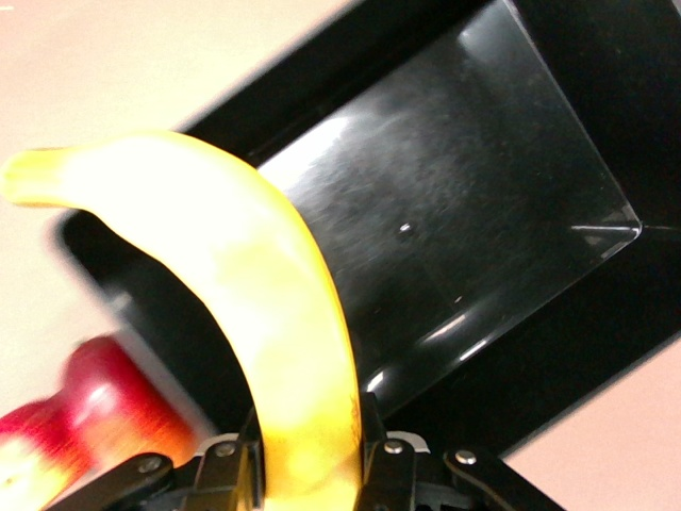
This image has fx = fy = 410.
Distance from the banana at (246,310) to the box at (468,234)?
231 millimeters
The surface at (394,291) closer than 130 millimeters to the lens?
no
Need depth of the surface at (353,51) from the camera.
243 millimeters
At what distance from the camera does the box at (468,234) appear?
309 millimeters
